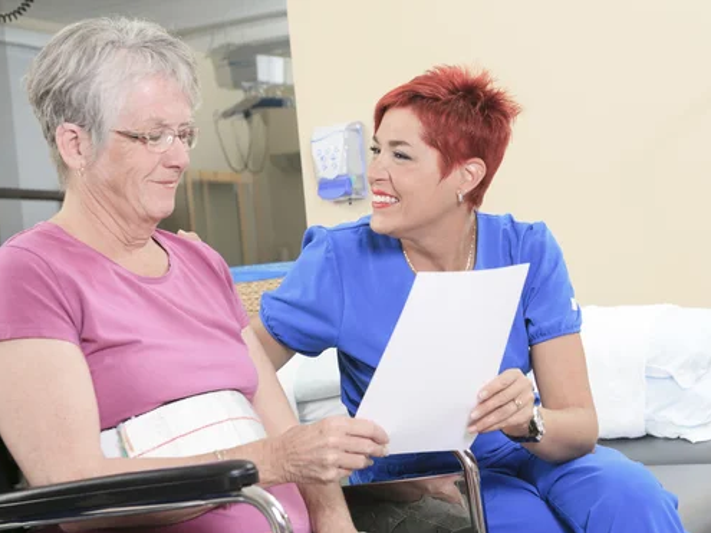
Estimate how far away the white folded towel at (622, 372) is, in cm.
272.9
